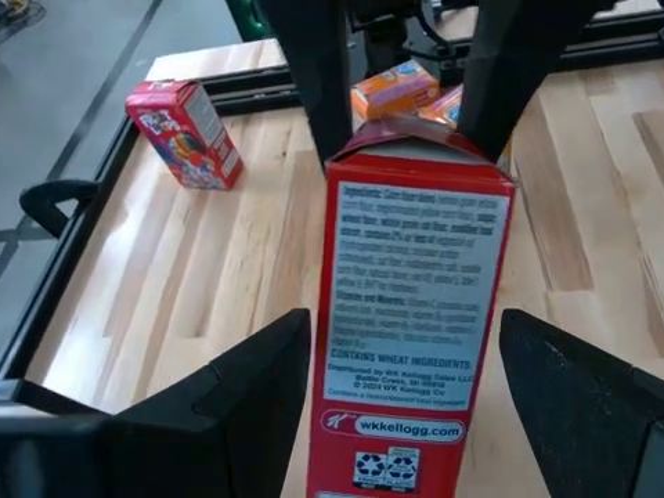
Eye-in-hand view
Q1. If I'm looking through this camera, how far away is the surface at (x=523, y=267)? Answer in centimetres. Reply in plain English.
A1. The camera sees the surface at (x=523, y=267) at a depth of 39.5 centimetres.

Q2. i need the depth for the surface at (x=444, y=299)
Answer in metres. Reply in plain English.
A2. Measured from the camera, the surface at (x=444, y=299) is 0.100 metres away.

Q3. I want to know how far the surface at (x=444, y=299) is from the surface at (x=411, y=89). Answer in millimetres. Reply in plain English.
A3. Between the surface at (x=444, y=299) and the surface at (x=411, y=89), the distance is 330 millimetres.

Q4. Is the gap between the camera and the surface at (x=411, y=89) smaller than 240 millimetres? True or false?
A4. false

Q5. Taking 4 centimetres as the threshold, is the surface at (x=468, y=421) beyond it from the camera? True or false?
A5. true

